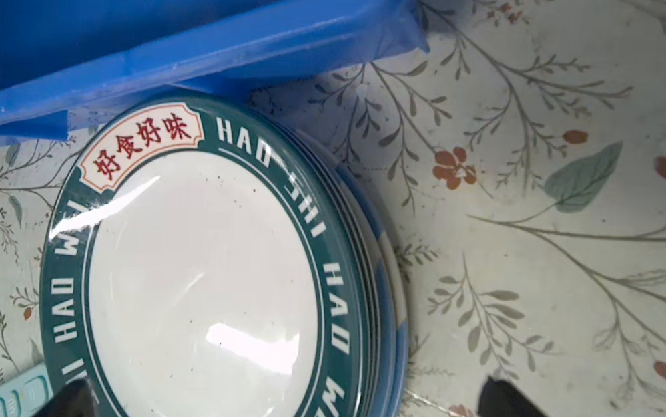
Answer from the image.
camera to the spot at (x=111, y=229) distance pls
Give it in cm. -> Somewhere near 26.2 cm.
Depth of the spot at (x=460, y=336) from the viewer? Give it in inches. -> The spot at (x=460, y=336) sits about 8.6 in away.
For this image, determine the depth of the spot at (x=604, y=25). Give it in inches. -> About 7.4 in.
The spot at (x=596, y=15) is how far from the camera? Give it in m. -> Somewhere near 0.189 m.
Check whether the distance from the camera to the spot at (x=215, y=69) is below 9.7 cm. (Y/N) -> N
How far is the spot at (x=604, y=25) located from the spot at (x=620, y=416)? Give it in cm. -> That's roughly 14.5 cm.
